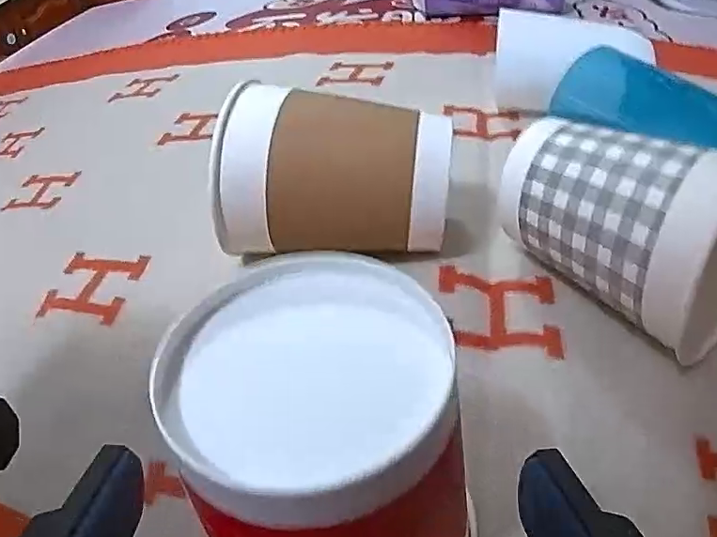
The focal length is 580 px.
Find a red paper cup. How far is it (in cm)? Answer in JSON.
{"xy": [303, 397], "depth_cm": 9.7}
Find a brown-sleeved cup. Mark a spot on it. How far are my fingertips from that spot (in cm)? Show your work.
Where the fingertips would meet: pixel (335, 470), depth: about 12.9 cm
Brown-sleeved cup: pixel (307, 173), depth: about 20.3 cm
Ahead = object depth - fingertip depth = 20.3 - 12.9 = 7.4 cm
Right of the fingertips: about -0.9 cm
Down from the fingertips: about -8.6 cm
Straight-line distance = sqrt(ahead^2 + right^2 + down^2) = sqrt(7.4^2 + (-0.9)^2 + (-8.6)^2) = 11.4 cm
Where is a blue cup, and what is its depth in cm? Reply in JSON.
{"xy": [605, 88], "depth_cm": 21.8}
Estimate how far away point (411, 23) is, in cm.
46.8
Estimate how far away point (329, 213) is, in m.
0.21
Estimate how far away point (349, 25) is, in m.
0.48
